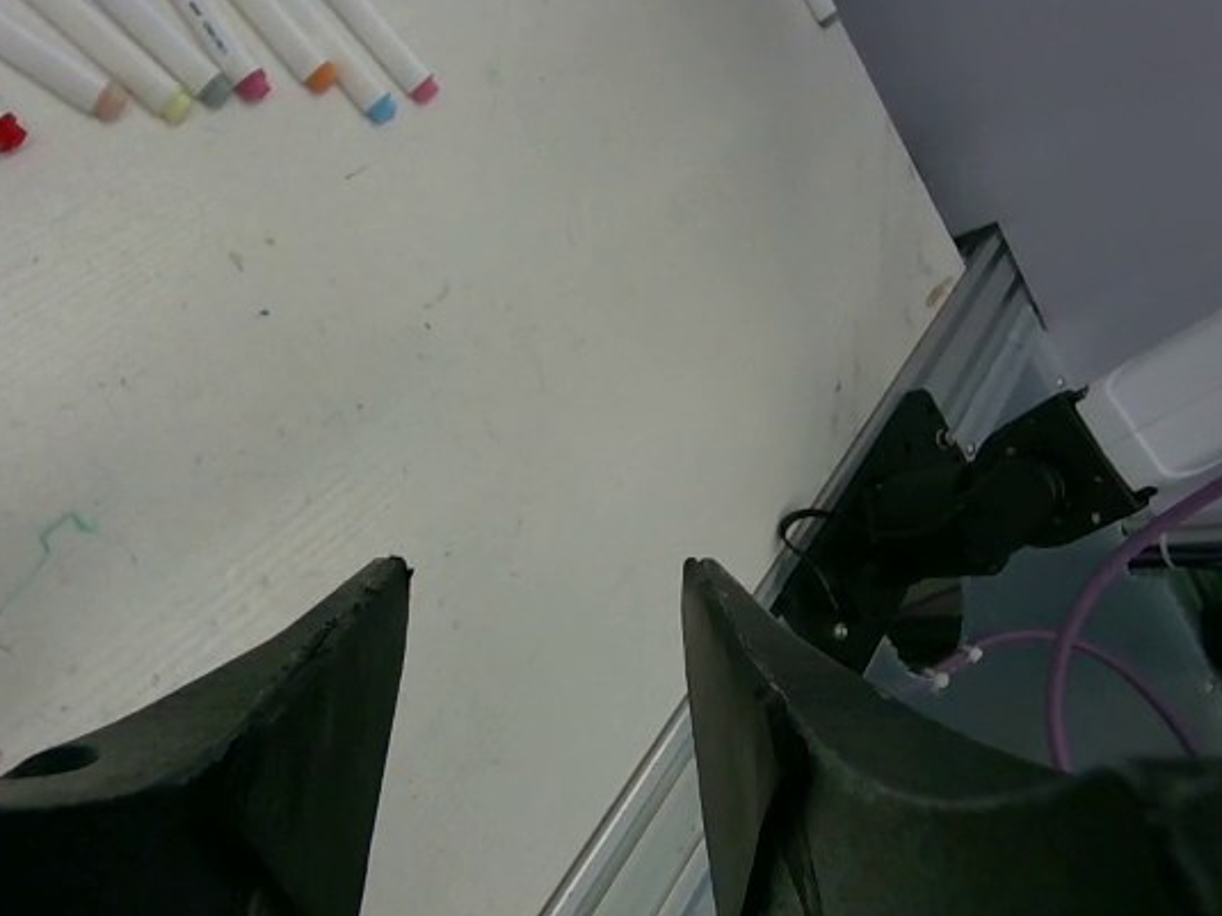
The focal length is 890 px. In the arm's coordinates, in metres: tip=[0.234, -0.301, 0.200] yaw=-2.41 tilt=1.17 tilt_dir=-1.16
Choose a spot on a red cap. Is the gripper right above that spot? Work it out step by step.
Red cap: pixel (5, 135)
Going straight down, the gripper lands at: (227, 592)
Gap right in the image ≈ -0.082 m
Gap up in the image ≈ 0.134 m
Image right, in the arm's axes = (cos(yaw), sin(yaw)) = (cos(-2.41), sin(-2.41)) = (-0.744, -0.668)
Image up, in the arm's axes = (-sin(yaw), cos(yaw)) = (0.668, -0.744)
Move = gap right * image right + gap up * image up = -0.082 * (-0.744, -0.668) + 0.134 * (0.668, -0.744) = (0.151, -0.045) m
New position = tip + move = (0.234, -0.301) + (0.151, -0.045) = (0.385, -0.346) m
Distance to move = sqrt(0.151^2 + (-0.045)^2) = 0.158 m
Lined up (within 0.02 m)? 0.158 >= 0.02, so no
